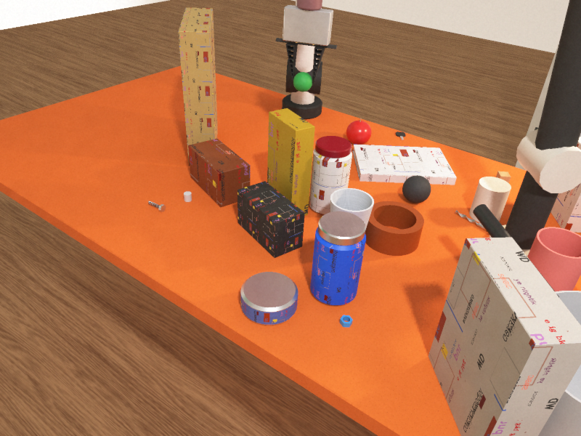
Please determine whether the ball at (303,81) is closer to the camera than point (235,362). Yes or no? -> Yes.
Taking point (116,228) as the closer one, how much farther is point (285,103)? [centimetres] A rough figure will do. Don't use digits. -> Forty-four centimetres.
what depth is the box at (218,171) at
[centimetres] A rough figure will do. Don't use digits. -> Ninety-one centimetres.
Need depth of point (526,242) from the camera. [centimetres] A rough figure will do. Don't use digits. -> Eighty-two centimetres.
How much distance separates the camera from point (385,346)? [centimetres] A rough figure will do. Don't use digits. -> Sixty-eight centimetres.
What distance separates point (577,316) from the camera? [centimetres] A rough figure will do. Don't use digits. -> Sixty-five centimetres.
